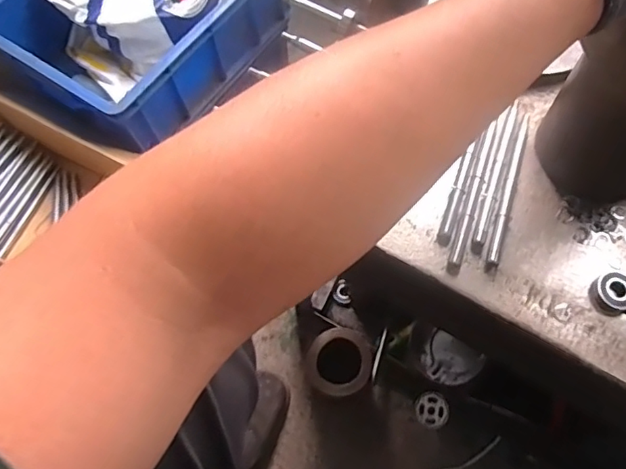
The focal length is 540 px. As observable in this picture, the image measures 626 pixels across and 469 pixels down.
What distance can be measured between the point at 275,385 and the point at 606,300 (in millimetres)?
521

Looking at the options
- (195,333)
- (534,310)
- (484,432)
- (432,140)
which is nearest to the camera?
(195,333)

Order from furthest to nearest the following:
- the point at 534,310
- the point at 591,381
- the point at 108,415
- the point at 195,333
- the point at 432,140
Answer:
the point at 591,381, the point at 534,310, the point at 432,140, the point at 195,333, the point at 108,415

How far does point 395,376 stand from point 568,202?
0.45 m

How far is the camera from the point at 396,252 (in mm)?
470

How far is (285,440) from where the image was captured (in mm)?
835

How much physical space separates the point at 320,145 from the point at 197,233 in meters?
0.06

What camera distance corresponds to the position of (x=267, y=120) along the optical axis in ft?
0.71

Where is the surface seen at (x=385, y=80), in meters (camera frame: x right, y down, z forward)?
(0.033, -0.068, 0.229)

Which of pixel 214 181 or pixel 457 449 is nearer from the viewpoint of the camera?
pixel 214 181

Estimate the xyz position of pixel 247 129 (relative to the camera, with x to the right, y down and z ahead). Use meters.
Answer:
(-0.024, -0.042, 0.214)

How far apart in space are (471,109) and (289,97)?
9.4 cm

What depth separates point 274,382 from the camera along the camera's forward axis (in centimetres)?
82.9

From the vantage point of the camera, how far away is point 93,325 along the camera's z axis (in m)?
0.20

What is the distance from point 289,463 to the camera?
825 millimetres

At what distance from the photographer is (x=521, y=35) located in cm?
24.6

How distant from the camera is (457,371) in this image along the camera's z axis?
79.6 centimetres

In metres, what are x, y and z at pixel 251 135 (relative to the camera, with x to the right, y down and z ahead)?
(-0.023, -0.040, 0.213)

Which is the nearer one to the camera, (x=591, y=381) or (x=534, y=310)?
(x=534, y=310)

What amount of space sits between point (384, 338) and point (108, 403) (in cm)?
67.6

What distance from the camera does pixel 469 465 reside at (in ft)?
2.62

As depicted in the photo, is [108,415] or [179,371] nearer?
[108,415]

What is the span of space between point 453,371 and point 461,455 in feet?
0.40
